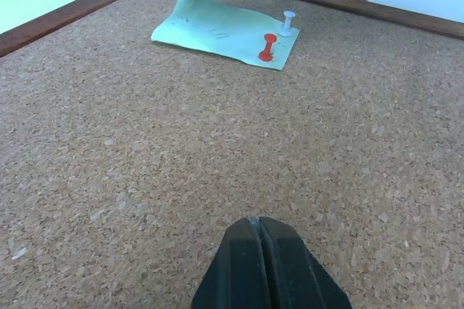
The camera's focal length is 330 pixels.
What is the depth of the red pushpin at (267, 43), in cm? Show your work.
Actual size ≈ 1.4 cm
Endpoints: (264, 60), (269, 34)
Size in pixels = √((269 − 264)² + (60 − 34)²) = 26 px
Distance from the camera = focal length × actual size / size in pixels = 330 × 1.4 / 26 = 17.8 cm
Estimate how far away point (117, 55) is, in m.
0.17
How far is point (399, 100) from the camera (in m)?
0.15
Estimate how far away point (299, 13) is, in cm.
20.7
